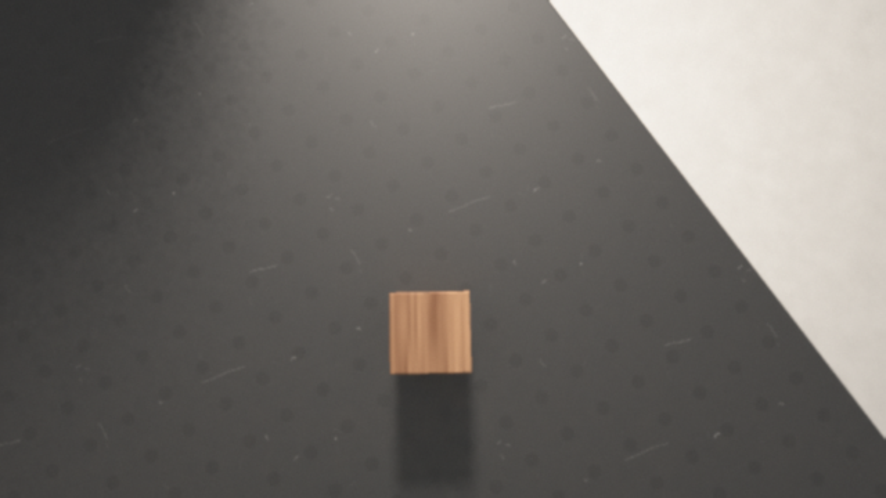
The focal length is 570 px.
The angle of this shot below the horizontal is 83 degrees.
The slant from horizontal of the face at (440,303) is 0 degrees.
